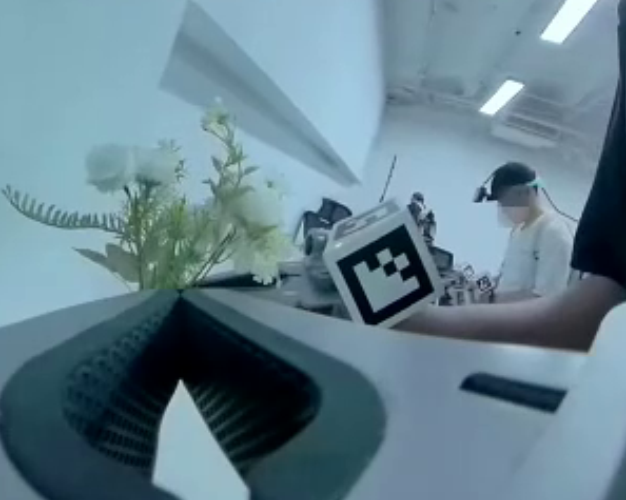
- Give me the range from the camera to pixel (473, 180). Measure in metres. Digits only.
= 4.739
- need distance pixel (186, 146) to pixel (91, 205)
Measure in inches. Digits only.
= 19.8
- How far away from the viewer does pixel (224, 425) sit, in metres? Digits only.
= 0.104
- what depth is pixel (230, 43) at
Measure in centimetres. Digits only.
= 60.8
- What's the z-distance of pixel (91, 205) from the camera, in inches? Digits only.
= 15.2
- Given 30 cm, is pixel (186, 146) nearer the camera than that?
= No
